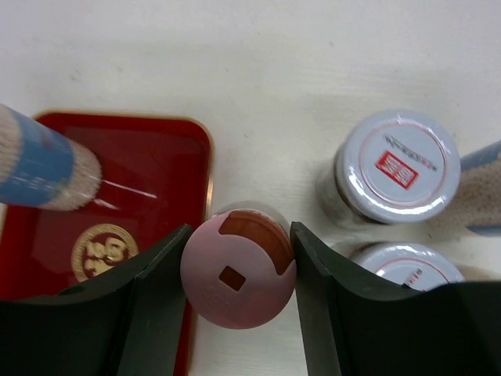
Q1. How much jaw opening does the white-lidded bottle @ (394, 172) require?
A1. approximately 5.9 centimetres

Q2. How much jaw opening does the pink-lid bottle @ (237, 262) require?
A2. approximately 4.3 centimetres

Q3. Of the pink-lid bottle @ (237, 262) and the red tray, which is a longer way from the camera?
A3. the red tray

